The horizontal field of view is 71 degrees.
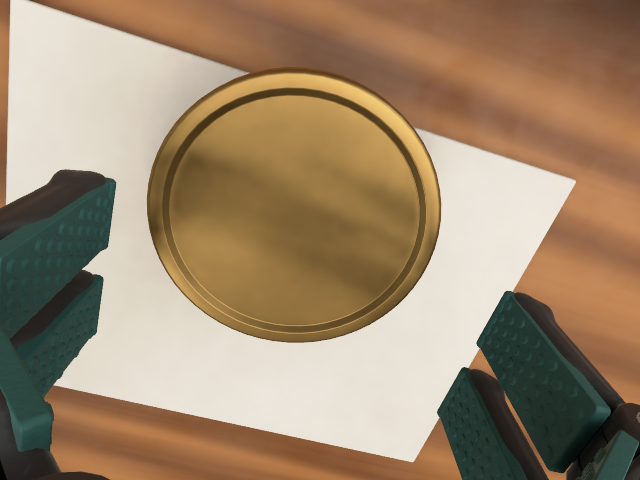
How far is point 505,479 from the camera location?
0.362 ft

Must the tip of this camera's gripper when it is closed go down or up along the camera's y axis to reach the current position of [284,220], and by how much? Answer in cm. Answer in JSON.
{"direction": "up", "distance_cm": 2.7}

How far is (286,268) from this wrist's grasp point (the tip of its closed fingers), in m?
0.02

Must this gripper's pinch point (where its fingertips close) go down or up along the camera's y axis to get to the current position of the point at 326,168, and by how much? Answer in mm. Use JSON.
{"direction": "up", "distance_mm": 43}

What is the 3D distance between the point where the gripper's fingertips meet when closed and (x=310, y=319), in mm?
28

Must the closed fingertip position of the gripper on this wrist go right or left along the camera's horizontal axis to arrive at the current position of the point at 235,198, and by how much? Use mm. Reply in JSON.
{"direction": "left", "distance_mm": 20}

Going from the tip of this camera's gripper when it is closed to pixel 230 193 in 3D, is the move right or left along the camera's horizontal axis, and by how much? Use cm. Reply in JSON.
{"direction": "left", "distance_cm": 2.2}

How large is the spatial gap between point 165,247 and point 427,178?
3.41 inches

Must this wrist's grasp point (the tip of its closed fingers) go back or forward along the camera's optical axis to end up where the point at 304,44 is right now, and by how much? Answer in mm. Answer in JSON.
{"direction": "forward", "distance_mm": 70}

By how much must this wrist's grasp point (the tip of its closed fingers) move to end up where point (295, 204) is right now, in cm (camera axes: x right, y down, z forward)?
(-0.1, -3.2, 0.8)

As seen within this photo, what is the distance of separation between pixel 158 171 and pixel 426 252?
8.9cm

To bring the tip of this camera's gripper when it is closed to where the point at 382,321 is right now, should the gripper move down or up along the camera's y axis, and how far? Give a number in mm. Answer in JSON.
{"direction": "down", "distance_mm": 28}

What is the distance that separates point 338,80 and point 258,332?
0.09 m

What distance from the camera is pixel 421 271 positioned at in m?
0.15

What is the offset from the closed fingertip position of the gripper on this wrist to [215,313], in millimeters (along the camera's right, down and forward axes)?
(-30, 5, 23)

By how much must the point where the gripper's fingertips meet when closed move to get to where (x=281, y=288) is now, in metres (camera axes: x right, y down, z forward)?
(-0.007, -0.004, 0.021)

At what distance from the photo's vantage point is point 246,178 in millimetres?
139

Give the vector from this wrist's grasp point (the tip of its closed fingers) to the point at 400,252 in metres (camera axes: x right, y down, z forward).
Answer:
(0.034, -0.017, 0.016)

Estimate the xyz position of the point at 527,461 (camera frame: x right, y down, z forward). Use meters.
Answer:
(0.053, 0.056, 0.113)

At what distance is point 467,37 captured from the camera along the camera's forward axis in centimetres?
20.4
